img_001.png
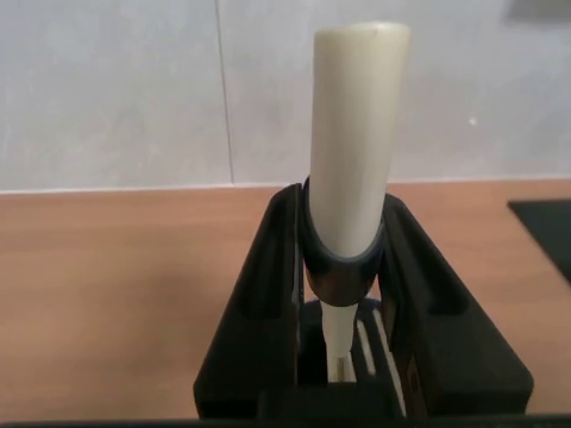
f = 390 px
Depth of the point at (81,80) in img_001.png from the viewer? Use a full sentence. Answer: The camera is separated from the point at (81,80) in img_001.png by 610 mm.
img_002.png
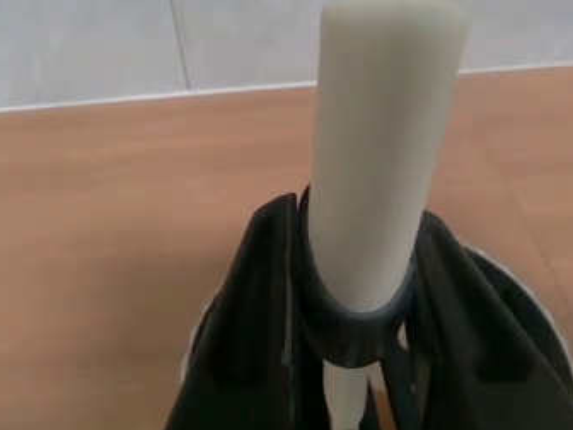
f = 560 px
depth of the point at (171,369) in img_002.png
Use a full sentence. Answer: The distance from the camera to the point at (171,369) in img_002.png is 420 mm.
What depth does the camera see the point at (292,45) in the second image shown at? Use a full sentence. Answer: Relative to the camera, the point at (292,45) in the second image shown sits at a depth of 671 mm.
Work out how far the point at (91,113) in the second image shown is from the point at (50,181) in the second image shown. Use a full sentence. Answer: The direct distance between the point at (91,113) in the second image shown and the point at (50,181) in the second image shown works out to 120 mm.
